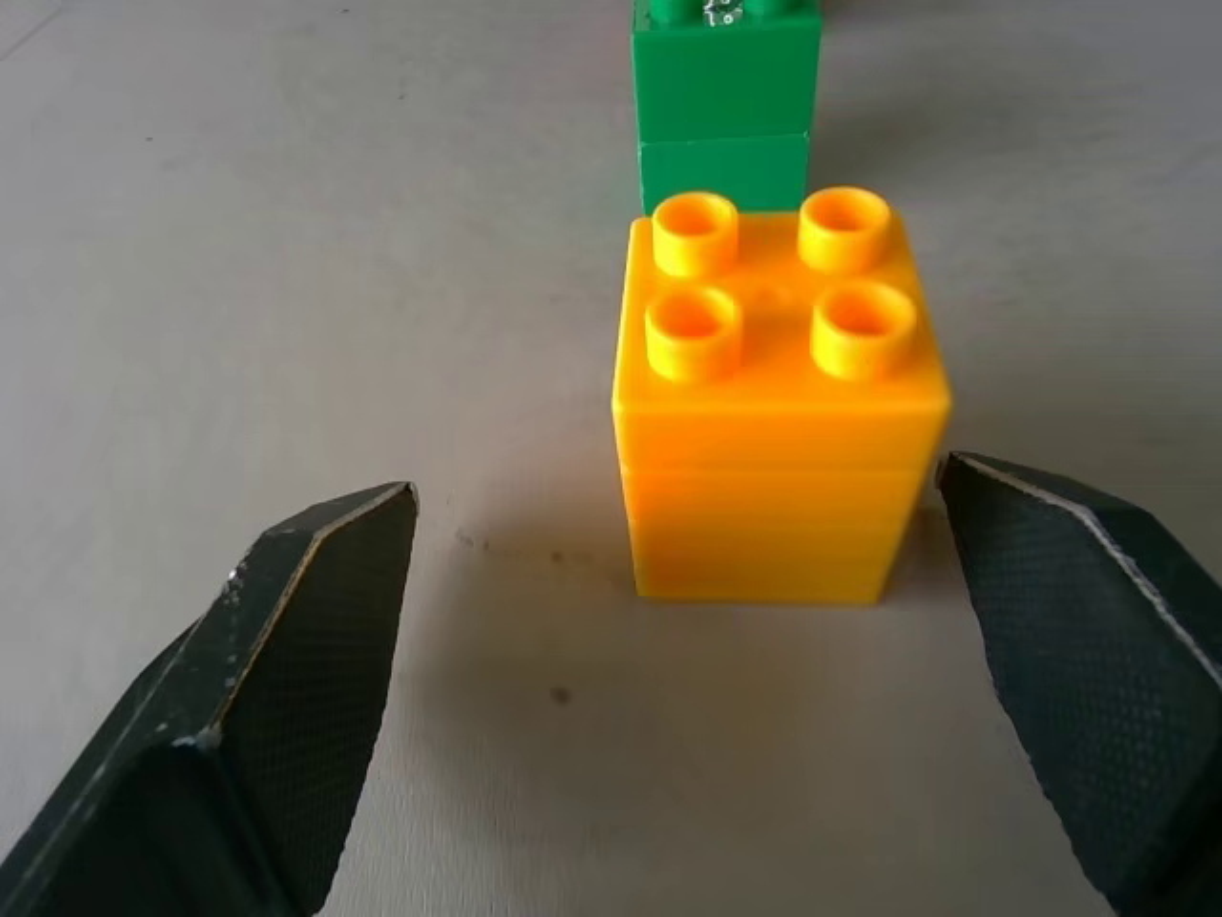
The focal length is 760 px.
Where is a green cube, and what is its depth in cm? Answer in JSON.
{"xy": [722, 67], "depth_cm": 12.3}
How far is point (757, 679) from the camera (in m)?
0.10
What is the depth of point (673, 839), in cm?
8.4
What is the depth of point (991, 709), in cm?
8.7
